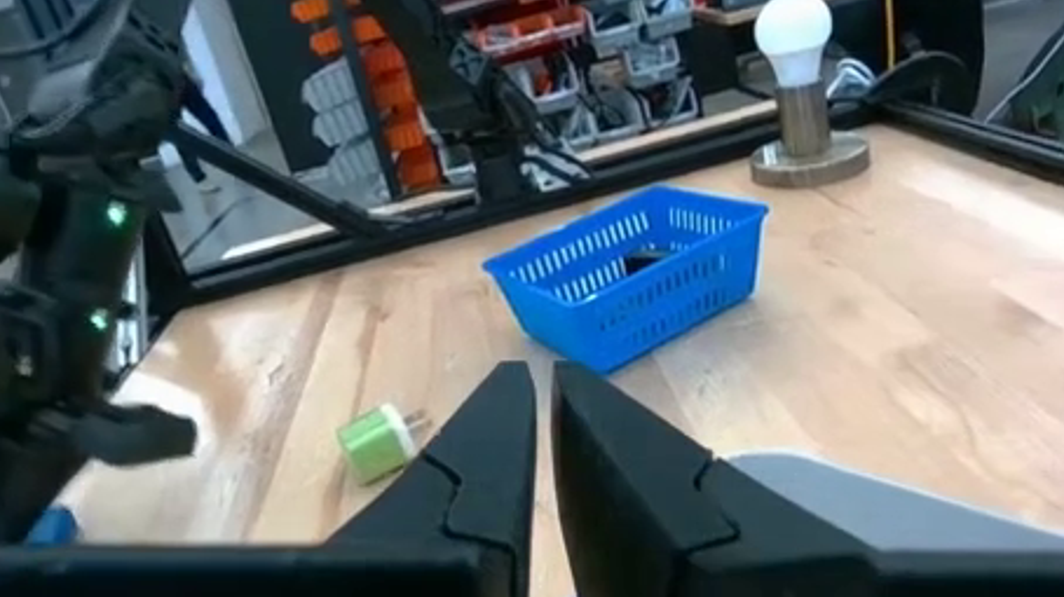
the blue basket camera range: 42.8 cm
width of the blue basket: 16.3 cm
